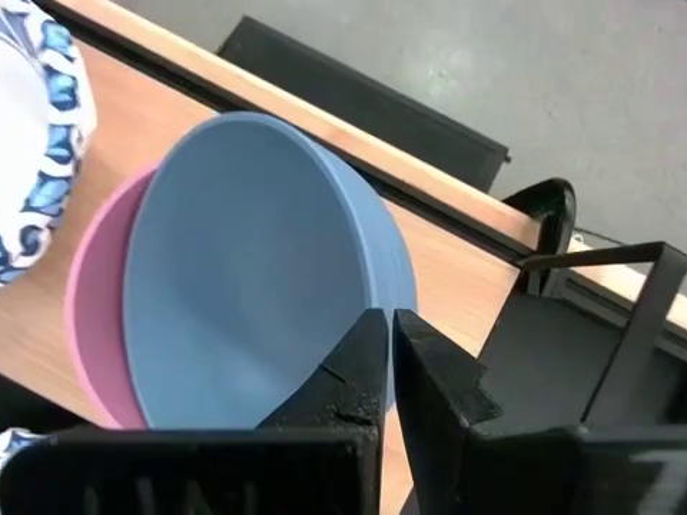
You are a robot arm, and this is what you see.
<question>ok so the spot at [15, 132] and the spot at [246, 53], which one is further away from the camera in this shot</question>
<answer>the spot at [246, 53]</answer>
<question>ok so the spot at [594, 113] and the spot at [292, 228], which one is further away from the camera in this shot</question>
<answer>the spot at [594, 113]</answer>
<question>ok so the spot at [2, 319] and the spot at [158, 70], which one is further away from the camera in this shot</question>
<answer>the spot at [158, 70]</answer>
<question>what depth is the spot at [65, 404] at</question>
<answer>around 10.9 inches</answer>
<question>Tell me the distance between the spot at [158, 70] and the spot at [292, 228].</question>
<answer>around 8.7 inches</answer>
